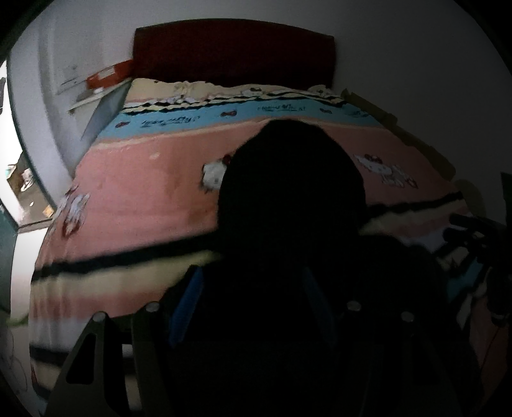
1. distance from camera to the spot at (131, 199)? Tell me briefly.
It's about 37.6 cm away.
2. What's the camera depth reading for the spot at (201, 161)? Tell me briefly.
49.6 cm, roughly.
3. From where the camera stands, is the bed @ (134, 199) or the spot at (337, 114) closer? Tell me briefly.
The bed @ (134, 199) is closer.
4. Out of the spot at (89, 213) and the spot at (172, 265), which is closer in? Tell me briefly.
That's the spot at (172, 265).
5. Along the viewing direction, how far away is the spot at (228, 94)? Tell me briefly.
Maybe 95.2 cm.
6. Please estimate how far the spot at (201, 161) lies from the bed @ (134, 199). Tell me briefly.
roughly 20.5 cm
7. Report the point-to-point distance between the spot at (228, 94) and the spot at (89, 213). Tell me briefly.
Best guess: 94.8 cm.
